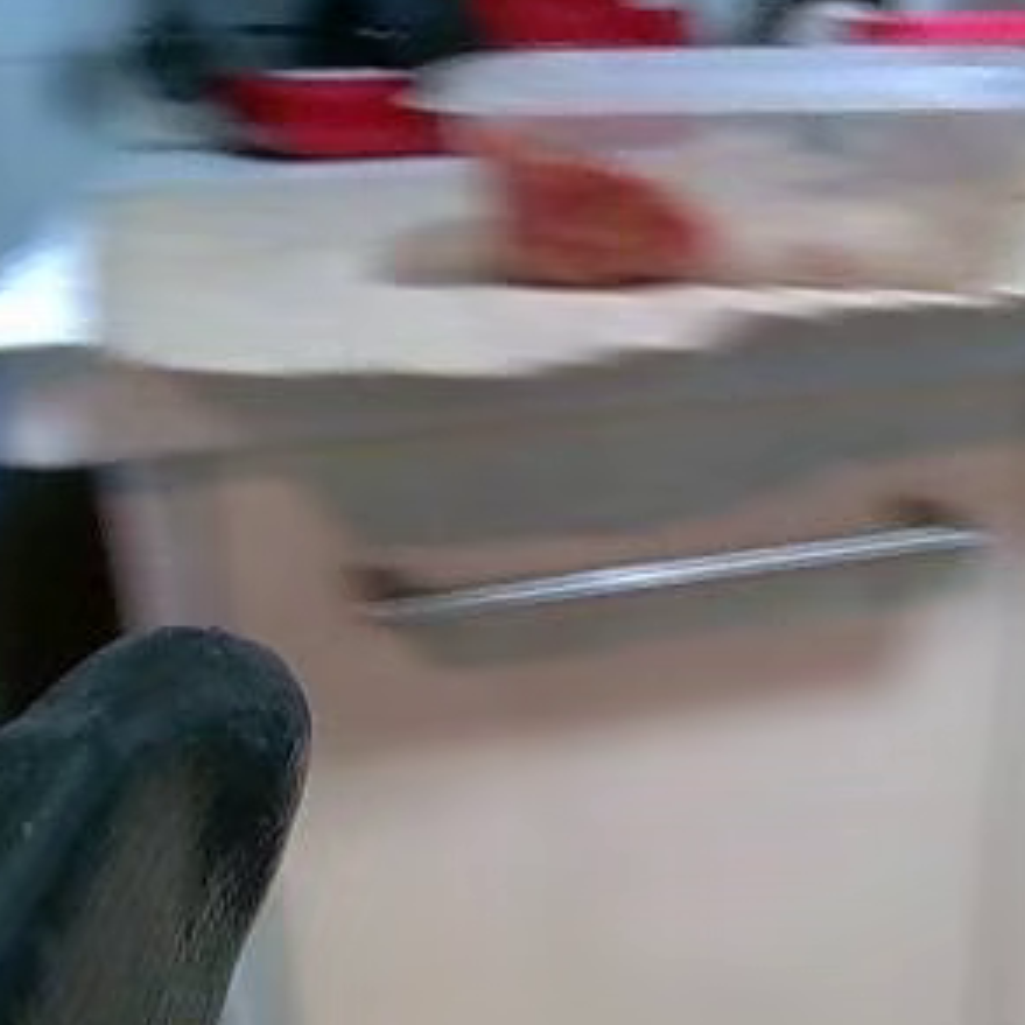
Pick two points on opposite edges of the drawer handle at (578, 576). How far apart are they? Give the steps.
Actual size ≈ 21.6 cm
Opposite edges: (360, 603), (982, 528)
Apparent size = √((982 − 360)² + (603 − 528)²) = 627 px
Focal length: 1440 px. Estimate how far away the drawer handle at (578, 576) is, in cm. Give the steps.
Distance from the camera = focal length × actual size ÷ apparent size = 1440 × 21.6 ÷ 627 = 49.6 cm
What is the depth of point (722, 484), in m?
0.469
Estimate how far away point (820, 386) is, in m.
0.455
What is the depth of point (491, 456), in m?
0.442
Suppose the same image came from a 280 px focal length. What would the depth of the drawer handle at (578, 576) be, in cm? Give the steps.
Distance from the camera = focal length × actual size ÷ apparent size = 280 × 21.6 ÷ 627 = 9.6 cm
